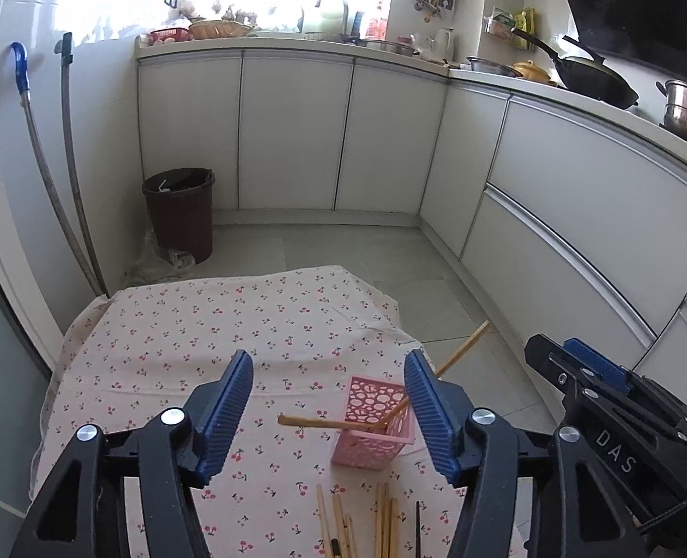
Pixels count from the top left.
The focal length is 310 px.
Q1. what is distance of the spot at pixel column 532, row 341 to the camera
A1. 14.9 centimeters.

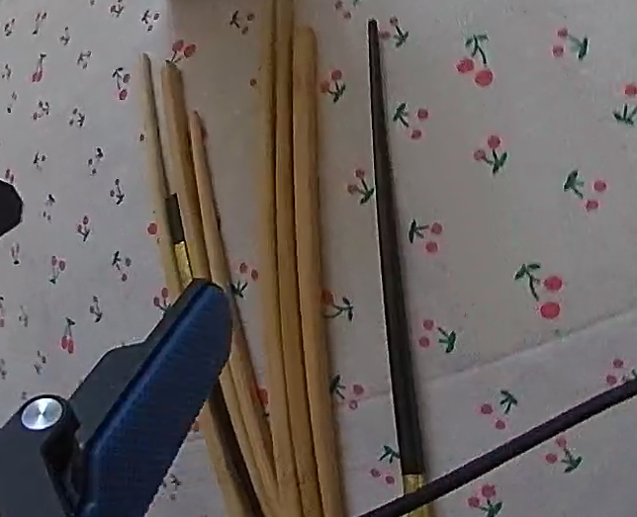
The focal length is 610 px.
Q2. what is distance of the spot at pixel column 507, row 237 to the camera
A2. 18.1 centimeters.

